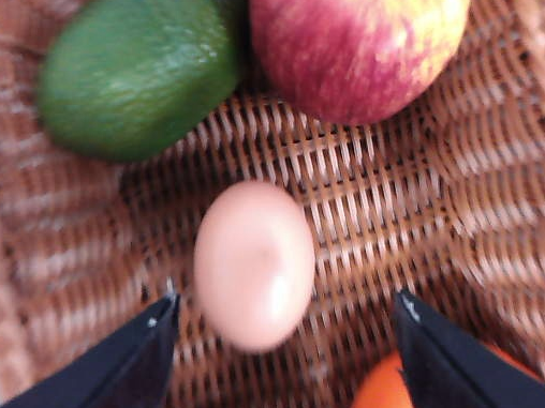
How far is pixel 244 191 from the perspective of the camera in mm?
175

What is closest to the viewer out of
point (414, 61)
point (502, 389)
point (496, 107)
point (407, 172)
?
point (502, 389)

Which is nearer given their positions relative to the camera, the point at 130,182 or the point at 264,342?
the point at 264,342

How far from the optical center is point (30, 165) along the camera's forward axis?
0.170m

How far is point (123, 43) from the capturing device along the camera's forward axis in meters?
0.151

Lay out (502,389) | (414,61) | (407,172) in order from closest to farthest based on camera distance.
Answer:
(502,389) → (414,61) → (407,172)

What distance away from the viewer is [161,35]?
5.98 inches

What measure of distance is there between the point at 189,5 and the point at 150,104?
34mm

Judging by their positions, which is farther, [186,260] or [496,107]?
[186,260]

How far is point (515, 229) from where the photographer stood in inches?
6.82

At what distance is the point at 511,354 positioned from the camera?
18.7 cm

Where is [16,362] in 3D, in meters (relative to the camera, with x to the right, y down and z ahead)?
(-0.077, 0.048, 0.152)

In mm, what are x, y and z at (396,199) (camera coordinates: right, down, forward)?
(52, -2, 203)

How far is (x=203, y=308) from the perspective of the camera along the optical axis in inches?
7.05

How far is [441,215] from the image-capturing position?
20.2cm

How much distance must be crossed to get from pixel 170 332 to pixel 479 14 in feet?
0.473

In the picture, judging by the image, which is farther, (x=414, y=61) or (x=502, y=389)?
(x=414, y=61)

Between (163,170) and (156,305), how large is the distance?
0.097 m

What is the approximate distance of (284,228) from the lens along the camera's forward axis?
17.0 cm

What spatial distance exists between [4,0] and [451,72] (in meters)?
0.165

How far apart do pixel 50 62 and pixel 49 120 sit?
19 mm

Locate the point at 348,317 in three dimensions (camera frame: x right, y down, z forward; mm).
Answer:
(32, 47, 204)

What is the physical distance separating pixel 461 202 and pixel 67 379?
0.157 m
